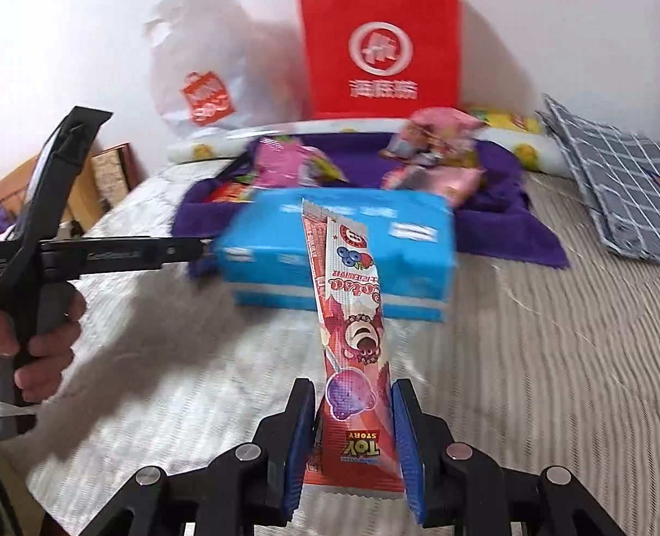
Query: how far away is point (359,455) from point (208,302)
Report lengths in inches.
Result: Around 7.8 in.
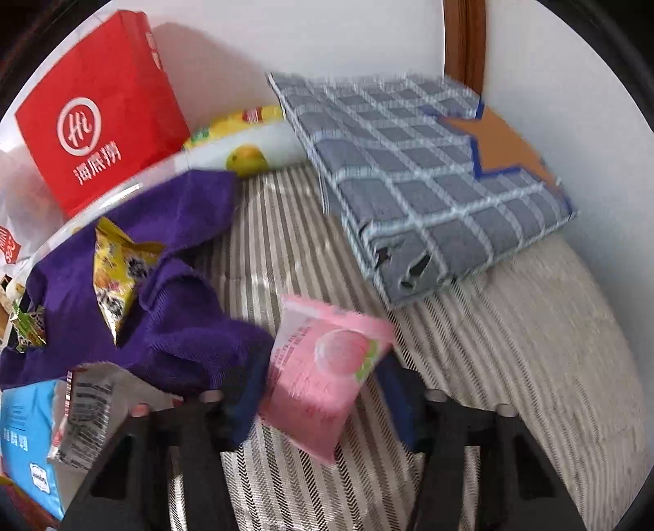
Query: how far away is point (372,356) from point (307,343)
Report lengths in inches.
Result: Around 1.1 in.
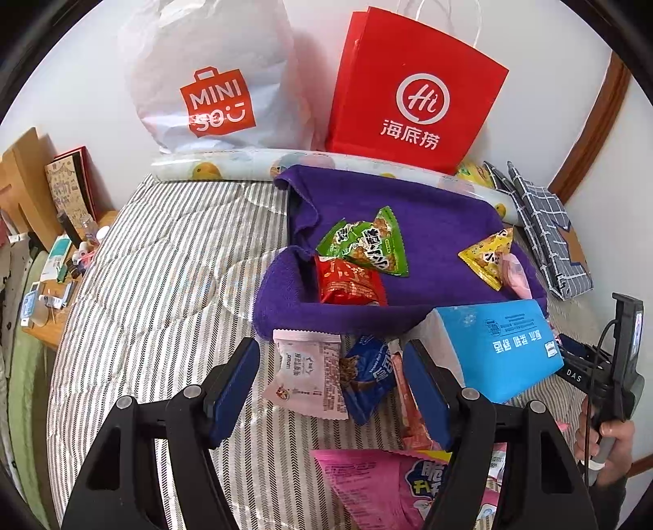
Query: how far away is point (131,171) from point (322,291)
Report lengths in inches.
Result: Around 22.0 in.
